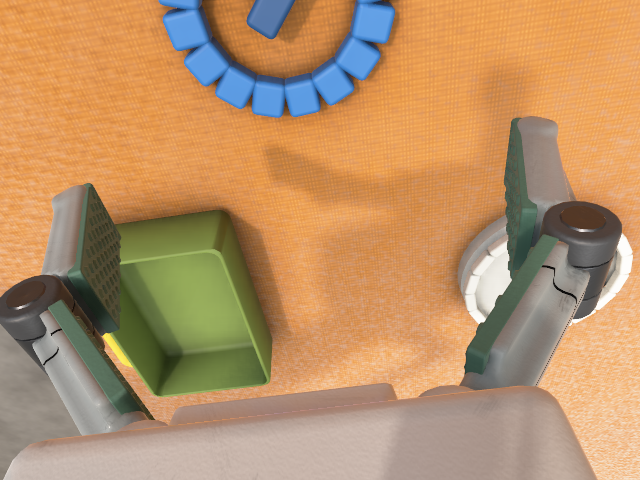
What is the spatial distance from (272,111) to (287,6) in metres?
0.057

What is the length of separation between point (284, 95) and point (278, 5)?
4.8 centimetres

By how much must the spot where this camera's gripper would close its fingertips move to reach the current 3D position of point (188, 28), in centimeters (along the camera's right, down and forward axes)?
(-5.9, -8.5, 6.8)

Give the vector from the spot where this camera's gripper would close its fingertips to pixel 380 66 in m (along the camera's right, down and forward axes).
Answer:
(0.040, -0.077, 0.098)

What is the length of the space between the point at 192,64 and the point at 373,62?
0.095 metres

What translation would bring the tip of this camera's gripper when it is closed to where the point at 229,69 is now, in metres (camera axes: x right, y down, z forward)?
(-0.041, -0.070, 0.082)

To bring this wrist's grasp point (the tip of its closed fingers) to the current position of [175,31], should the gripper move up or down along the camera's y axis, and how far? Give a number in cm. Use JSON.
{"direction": "up", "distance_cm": 8.4}

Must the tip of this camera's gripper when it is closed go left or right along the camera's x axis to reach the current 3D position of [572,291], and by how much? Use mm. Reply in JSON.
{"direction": "right", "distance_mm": 60}

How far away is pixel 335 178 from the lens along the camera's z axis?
0.985 ft

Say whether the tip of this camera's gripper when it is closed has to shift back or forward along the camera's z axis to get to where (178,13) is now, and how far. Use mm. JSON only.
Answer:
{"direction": "forward", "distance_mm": 65}

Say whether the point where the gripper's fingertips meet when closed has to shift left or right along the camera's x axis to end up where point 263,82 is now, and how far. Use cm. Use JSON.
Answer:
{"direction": "left", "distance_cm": 2.4}

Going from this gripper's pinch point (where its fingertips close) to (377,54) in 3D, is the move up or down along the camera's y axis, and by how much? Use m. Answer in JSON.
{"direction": "up", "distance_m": 0.077}

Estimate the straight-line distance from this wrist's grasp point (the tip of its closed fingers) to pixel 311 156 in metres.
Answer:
0.136

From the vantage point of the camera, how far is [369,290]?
36.9cm

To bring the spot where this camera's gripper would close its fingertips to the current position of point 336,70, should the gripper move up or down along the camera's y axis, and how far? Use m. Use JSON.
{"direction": "up", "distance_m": 0.070}

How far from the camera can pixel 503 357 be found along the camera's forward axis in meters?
0.081

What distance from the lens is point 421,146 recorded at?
28.7 cm

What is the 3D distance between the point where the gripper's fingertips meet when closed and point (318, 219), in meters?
0.164

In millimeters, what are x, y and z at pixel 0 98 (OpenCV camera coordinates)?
(-182, -81, 258)

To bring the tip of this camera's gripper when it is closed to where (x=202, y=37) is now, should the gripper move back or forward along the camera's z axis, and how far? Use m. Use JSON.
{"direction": "forward", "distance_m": 0.071}
